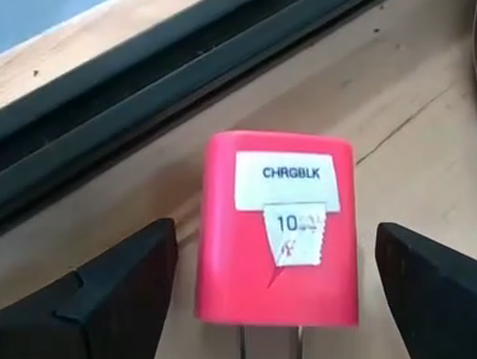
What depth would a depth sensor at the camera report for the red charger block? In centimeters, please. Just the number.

8.3

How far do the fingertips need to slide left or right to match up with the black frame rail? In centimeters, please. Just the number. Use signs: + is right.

-3.2

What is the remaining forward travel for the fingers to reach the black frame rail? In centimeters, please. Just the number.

0.6

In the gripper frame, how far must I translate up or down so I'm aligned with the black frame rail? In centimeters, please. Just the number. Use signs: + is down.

-4.5

